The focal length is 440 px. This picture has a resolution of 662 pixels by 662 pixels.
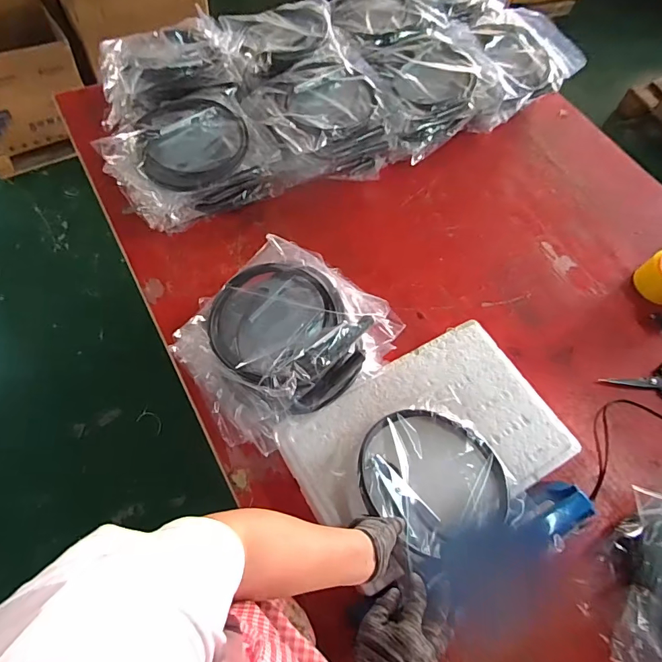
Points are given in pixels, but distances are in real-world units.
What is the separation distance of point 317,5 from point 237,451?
1067 mm

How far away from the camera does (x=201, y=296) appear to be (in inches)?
33.09

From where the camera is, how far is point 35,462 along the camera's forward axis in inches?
51.01

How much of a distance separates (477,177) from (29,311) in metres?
1.520

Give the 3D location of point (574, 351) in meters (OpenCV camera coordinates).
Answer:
(0.465, 0.043, 0.870)

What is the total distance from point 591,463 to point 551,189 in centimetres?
63.5

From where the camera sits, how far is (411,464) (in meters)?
0.648

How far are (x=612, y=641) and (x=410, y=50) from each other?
120.5 centimetres

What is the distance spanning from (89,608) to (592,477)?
30.92 inches

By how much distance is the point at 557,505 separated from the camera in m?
0.633

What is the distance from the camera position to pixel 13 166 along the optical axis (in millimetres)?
1716

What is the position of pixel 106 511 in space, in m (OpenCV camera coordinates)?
(-0.700, 0.563, 1.281)

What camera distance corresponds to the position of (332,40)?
3.498 feet

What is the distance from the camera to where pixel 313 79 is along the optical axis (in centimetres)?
100.1

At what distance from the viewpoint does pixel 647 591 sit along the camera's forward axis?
2.014 ft

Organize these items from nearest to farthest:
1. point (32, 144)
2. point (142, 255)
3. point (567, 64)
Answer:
point (142, 255) → point (567, 64) → point (32, 144)

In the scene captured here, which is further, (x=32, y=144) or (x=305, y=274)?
(x=32, y=144)

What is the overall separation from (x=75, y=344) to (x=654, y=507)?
5.306 feet

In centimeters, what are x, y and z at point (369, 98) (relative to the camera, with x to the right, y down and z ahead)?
(7.9, -49.7, 99.2)

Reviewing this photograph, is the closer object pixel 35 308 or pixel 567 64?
pixel 567 64

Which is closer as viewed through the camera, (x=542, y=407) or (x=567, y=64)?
(x=542, y=407)

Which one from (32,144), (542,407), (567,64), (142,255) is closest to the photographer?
(542,407)

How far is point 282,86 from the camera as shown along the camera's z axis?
995 mm
